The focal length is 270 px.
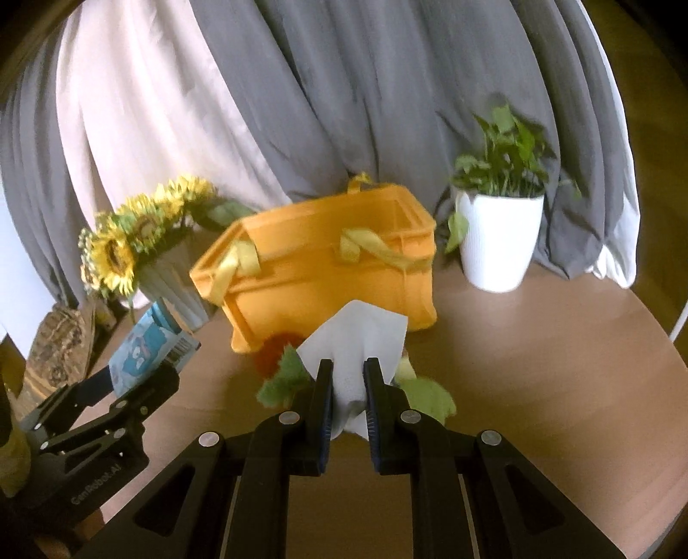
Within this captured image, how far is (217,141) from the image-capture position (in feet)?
1.205

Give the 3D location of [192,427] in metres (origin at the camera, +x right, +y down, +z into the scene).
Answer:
(-0.200, 0.169, 0.267)

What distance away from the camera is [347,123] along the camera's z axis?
36.6 cm

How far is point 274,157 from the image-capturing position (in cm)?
45.8

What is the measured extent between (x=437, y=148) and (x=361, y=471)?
44.8cm

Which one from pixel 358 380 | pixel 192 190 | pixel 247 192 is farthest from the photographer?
pixel 247 192

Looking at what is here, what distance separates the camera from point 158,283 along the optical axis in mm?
346

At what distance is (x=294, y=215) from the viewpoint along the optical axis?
0.412 meters

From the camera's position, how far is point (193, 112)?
12.45 inches

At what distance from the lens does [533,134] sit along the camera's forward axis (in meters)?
0.279

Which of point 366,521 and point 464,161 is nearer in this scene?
point 366,521

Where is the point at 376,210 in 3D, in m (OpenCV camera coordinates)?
(0.046, -0.135, 0.406)

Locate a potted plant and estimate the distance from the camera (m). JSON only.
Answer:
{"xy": [501, 232], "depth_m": 0.293}

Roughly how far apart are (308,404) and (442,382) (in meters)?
0.225

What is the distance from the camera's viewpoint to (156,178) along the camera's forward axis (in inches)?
15.22

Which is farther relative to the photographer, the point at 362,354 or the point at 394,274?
the point at 394,274

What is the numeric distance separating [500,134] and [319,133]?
0.902ft

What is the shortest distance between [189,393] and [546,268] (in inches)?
24.32
